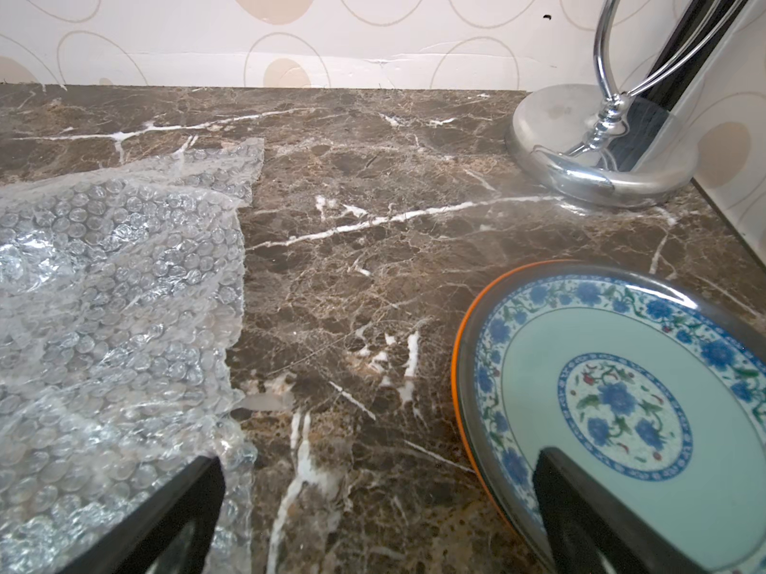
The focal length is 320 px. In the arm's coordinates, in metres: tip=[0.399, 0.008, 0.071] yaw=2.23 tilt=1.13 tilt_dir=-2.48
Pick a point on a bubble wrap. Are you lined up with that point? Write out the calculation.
Bubble wrap: at (81, 276)
Going straight down, the gripper lands at: (379, 497)
Error right in the picture ≈ -0.196 m
Error up in the picture ≈ 0.113 m
Picture right, in the arm's axes = (cos(yaw), sin(yaw)) = (cos(2.23), sin(2.23)) = (-0.612, 0.790)
Picture up, in the arm's axes = (-sin(yaw), cos(yaw)) = (-0.790, -0.612)
Move = error right × picture right + error up × picture up = -0.196 × (-0.612, 0.790) + 0.113 × (-0.790, -0.612) = (0.031, -0.224) m
Goal = tip + move = (0.399, 0.008) + (0.031, -0.224) = (0.430, -0.216) m
Length of the move = √(0.031² + (-0.224)²) = 0.226 m
Lined up (within 0.02 m)? 0.226 ≥ 0.02, so no
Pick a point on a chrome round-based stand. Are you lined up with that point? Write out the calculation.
Chrome round-based stand: at (595, 140)
Going straight down, the gripper lands at: (379, 497)
Error right in the picture ≈ 0.172 m
Error up in the picture ≈ 0.226 m
Picture right, in the arm's axes = (cos(yaw), sin(yaw)) = (cos(2.23), sin(2.23)) = (-0.612, 0.790)
Picture up, in the arm's axes = (-sin(yaw), cos(yaw)) = (-0.790, -0.612)
Move = error right × picture right + error up × picture up = 0.172 × (-0.612, 0.790) + 0.226 × (-0.790, -0.612) = (-0.284, -0.002) m
Goal = tip + move = (0.399, 0.008) + (-0.284, -0.002) = (0.115, 0.006) m
Length of the move = √((-0.284)² + (-0.002)²) = 0.284 m
Lined up (within 0.02 m)? 0.284 ≥ 0.02, so no
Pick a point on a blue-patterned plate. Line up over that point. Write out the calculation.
Blue-patterned plate: at (601, 365)
Going straight down, the gripper lands at: (379, 497)
Error right in the picture ≈ 0.109 m
Error up in the picture ≈ 0.051 m
Picture right, in the arm's axes = (cos(yaw), sin(yaw)) = (cos(2.23), sin(2.23)) = (-0.612, 0.790)
Picture up, in the arm's axes = (-sin(yaw), cos(yaw)) = (-0.790, -0.612)
Move = error right × picture right + error up × picture up = 0.109 × (-0.612, 0.790) + 0.051 × (-0.790, -0.612) = (-0.107, 0.055) m
Goal = tip + move = (0.399, 0.008) + (-0.107, 0.055) = (0.292, 0.063) m
Length of the move = √((-0.107)² + 0.055²) = 0.120 m
Already lined up (within 0.02 m)? 0.120 ≥ 0.02, so no
